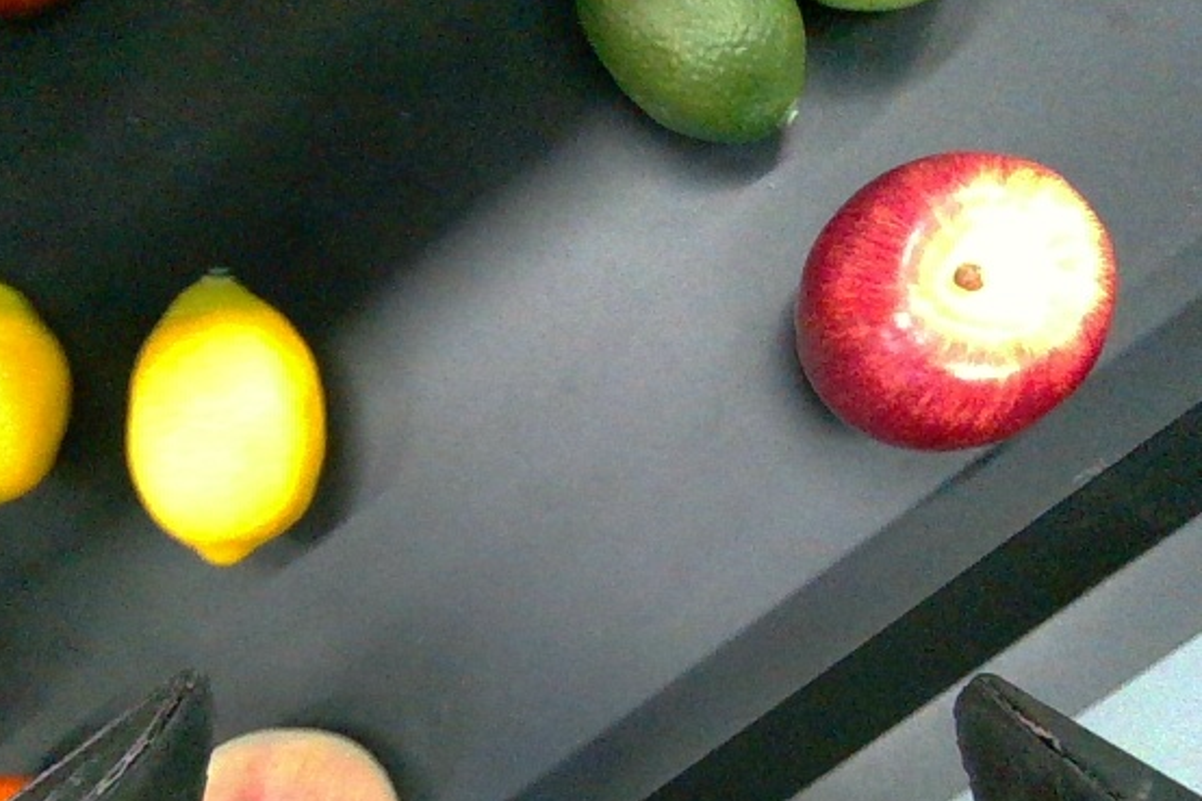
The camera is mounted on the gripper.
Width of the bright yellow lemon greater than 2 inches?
yes

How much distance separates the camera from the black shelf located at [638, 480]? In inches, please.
Around 12.2 inches.

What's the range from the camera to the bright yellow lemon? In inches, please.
I'd estimate 10.9 inches.

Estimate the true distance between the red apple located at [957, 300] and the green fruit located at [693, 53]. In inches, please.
roughly 4.6 inches

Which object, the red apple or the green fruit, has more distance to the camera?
I'd go with the green fruit.

